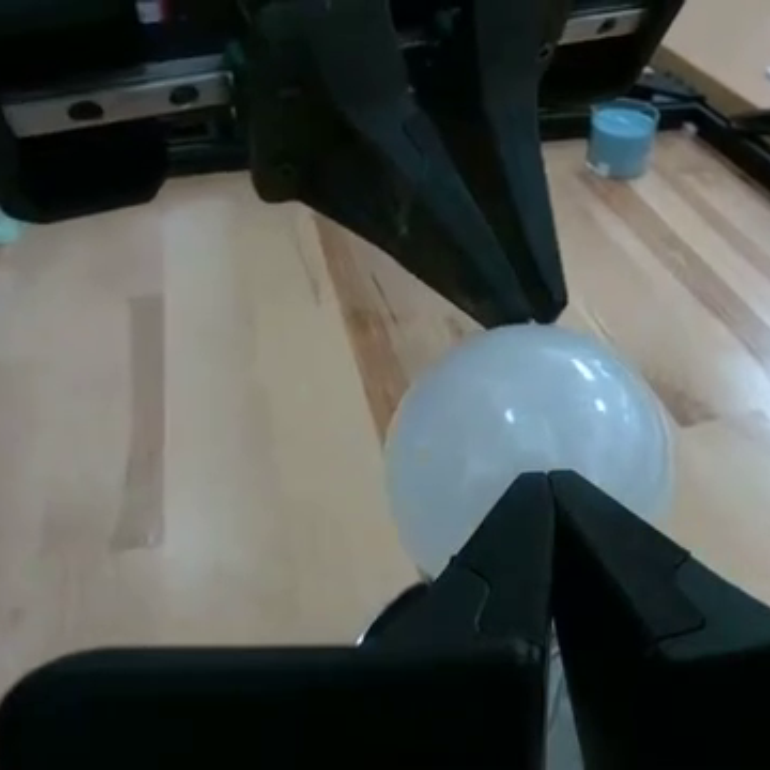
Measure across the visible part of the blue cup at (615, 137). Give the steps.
Actual size ≈ 4.5 cm
Endpoints: (591, 133), (652, 144)
Apparent size = sqrt((652 - 591)^2 + (144 - 133)^2) = 62 px
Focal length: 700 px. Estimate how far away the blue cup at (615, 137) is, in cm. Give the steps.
Depth = focal length * actual size / apparent size = 700 * 4.5 / 62 = 50.8 cm
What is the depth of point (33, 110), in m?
0.14
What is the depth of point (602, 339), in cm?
37.8
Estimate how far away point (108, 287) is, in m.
0.39
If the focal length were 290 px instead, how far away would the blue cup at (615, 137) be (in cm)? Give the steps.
Depth = focal length * actual size / apparent size = 290 * 4.5 / 62 = 21.0 cm
